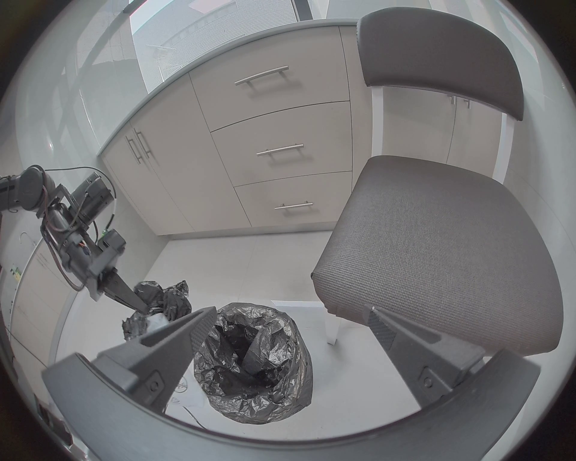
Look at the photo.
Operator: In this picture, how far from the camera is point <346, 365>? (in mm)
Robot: 359 mm
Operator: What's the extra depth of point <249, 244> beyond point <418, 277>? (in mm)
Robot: 730 mm
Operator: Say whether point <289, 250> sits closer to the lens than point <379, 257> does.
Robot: No
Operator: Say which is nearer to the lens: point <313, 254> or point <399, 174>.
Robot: Point <399, 174>
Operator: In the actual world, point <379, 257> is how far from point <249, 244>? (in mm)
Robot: 762 mm
